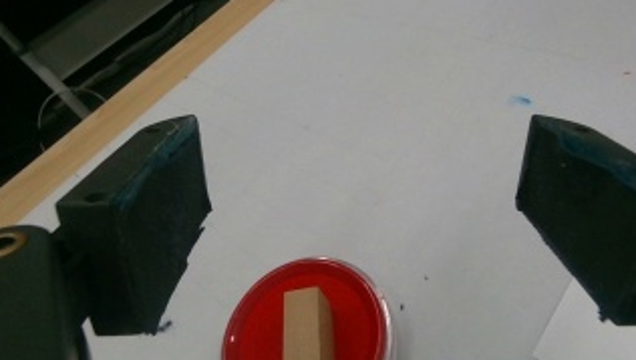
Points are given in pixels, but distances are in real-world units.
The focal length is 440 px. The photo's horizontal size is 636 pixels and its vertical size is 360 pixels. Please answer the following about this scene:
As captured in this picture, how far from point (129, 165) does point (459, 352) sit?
0.157 metres

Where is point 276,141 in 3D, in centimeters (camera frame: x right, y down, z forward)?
(-2.8, -2.6, 29.9)

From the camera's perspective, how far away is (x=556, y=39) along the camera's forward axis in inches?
10.74

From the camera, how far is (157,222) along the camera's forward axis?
0.277 ft

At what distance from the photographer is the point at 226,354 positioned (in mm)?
199

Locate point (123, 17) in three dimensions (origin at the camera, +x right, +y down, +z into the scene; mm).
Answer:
(-694, -584, 1582)

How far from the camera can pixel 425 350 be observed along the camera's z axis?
18.7cm

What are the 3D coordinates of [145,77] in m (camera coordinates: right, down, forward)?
(-0.172, -0.103, 0.444)

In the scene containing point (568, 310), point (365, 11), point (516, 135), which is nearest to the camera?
point (568, 310)

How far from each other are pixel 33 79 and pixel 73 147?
1262mm

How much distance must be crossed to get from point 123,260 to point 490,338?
159 millimetres

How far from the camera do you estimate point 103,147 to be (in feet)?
1.211

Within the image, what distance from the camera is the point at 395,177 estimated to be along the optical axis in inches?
9.77

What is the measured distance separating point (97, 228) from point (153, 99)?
360mm

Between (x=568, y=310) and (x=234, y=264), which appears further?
(x=234, y=264)

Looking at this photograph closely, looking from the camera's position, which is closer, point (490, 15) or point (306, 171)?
point (306, 171)

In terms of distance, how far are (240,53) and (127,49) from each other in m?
1.430

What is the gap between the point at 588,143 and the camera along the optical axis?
84mm

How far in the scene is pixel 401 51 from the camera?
1.036ft

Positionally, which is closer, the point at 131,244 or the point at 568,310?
the point at 131,244

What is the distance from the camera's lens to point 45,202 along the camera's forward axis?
1.123 feet

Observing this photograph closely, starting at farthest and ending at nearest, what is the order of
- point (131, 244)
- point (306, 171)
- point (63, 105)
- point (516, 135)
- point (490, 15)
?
point (63, 105)
point (490, 15)
point (306, 171)
point (516, 135)
point (131, 244)

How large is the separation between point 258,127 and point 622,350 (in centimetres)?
24.4
